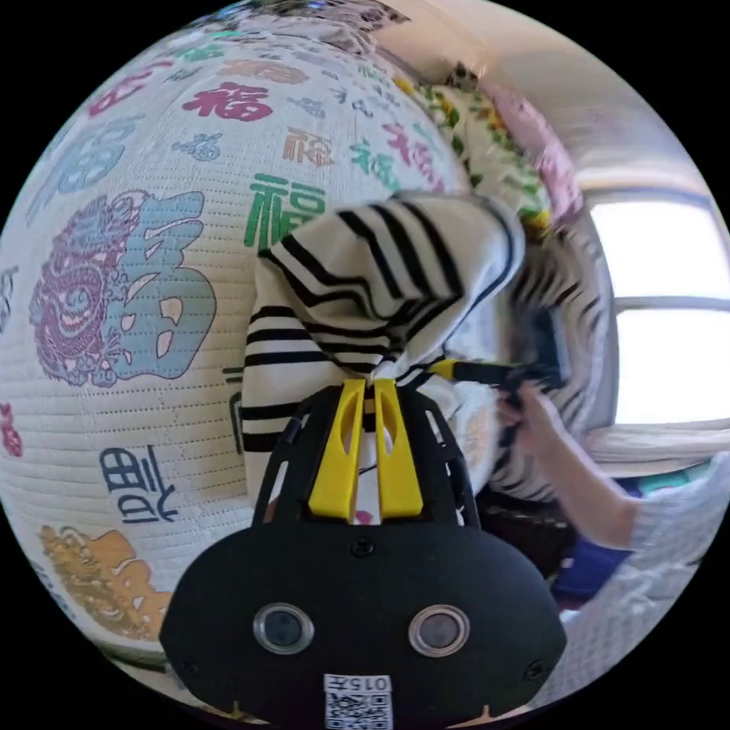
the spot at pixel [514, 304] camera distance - 79 centimetres.
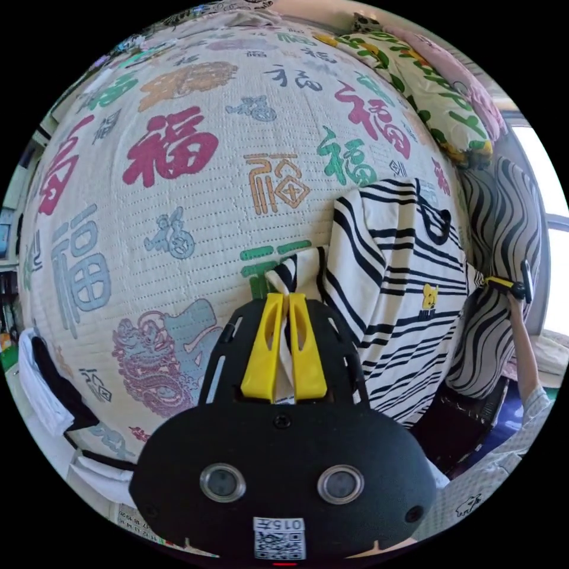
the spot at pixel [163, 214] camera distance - 14 centimetres.
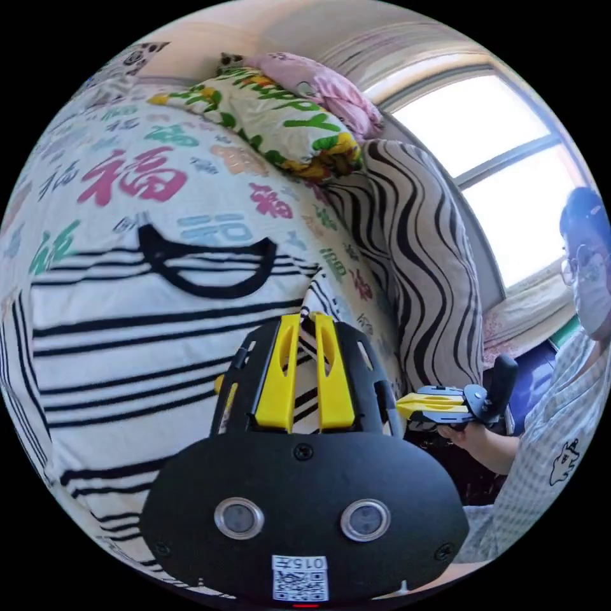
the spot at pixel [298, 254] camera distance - 37 centimetres.
